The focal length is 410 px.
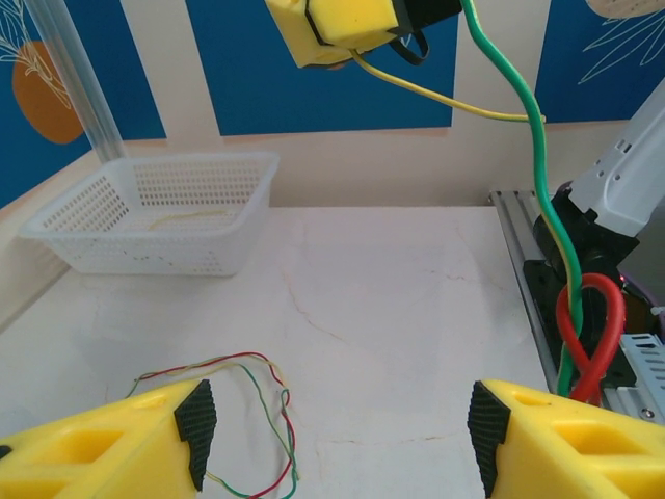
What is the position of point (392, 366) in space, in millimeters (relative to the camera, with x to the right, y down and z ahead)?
(66, 131, 455)

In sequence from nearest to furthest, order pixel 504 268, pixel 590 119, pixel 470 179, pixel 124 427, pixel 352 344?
1. pixel 124 427
2. pixel 352 344
3. pixel 504 268
4. pixel 590 119
5. pixel 470 179

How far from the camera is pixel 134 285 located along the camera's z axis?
0.620 m

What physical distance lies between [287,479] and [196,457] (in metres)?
0.325

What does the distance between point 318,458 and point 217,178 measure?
1.756ft

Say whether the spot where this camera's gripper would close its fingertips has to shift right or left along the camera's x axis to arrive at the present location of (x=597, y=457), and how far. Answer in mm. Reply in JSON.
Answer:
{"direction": "right", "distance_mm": 37}

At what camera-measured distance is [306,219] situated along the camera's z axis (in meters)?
0.725

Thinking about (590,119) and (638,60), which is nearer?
(638,60)

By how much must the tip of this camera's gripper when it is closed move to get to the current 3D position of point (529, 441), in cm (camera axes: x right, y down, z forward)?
(3.1, -0.3, -2.7)

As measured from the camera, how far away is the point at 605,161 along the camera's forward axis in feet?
1.305

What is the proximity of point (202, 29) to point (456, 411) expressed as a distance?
662 mm

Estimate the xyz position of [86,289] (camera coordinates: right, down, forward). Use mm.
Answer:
(-378, 62, 622)

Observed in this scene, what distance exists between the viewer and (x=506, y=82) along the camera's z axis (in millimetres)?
631

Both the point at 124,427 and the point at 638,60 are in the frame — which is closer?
the point at 124,427

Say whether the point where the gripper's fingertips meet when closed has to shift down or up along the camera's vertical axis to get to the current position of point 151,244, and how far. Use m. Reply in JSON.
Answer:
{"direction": "up", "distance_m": 0.041}

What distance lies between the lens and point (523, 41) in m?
0.593

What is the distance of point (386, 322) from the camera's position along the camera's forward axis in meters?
0.509

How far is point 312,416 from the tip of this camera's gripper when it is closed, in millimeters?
350

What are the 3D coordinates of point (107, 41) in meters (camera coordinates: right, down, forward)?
(-0.383, -0.353, 0.687)

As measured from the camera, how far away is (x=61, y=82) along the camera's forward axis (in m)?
0.699

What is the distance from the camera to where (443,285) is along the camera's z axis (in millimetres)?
552

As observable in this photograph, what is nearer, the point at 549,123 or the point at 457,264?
the point at 457,264

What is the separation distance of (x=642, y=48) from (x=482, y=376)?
52.5 cm

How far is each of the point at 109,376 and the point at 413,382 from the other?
1.162 ft

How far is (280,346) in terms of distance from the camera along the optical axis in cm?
49.4

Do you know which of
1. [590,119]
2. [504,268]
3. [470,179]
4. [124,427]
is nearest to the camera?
[124,427]

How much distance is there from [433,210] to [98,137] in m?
0.639
